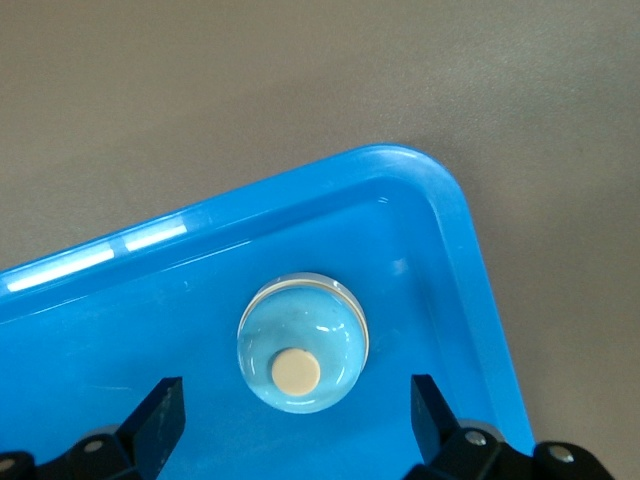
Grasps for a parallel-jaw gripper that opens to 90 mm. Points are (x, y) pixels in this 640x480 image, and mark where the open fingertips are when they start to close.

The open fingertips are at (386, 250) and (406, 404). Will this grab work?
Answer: No

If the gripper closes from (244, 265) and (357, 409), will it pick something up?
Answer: Yes

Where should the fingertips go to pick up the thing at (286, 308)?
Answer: [[222, 319], [391, 355]]

